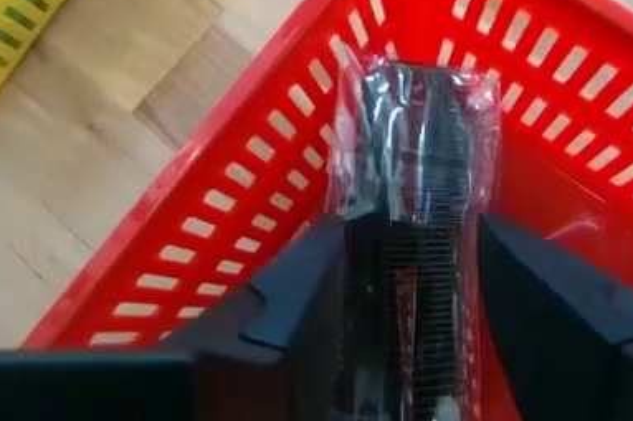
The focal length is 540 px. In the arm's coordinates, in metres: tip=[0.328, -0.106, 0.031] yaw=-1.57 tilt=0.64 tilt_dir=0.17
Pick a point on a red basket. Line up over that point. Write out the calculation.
Red basket: pixel (605, 126)
Where the gripper would land: (420, 234)
Error right in the picture ≈ 0.042 m
Error up in the picture ≈ 0.026 m
Picture right, in the arm's axes = (cos(yaw), sin(yaw)) = (cos(-1.57), sin(-1.57)) = (0.001, -1.000)
Picture up, in the arm's axes = (-sin(yaw), cos(yaw)) = (1.000, 0.001)
Move = error right × picture right + error up × picture up = 0.042 × (0.001, -1.000) + 0.026 × (1.000, 0.001) = (0.026, -0.042) m
New position = tip + move = (0.328, -0.106) + (0.026, -0.042) = (0.354, -0.148) m
Length of the move = √(0.026² + (-0.042)²) = 0.049 m
Lined up already (within 0.02 m)? 0.049 ≥ 0.02, so no
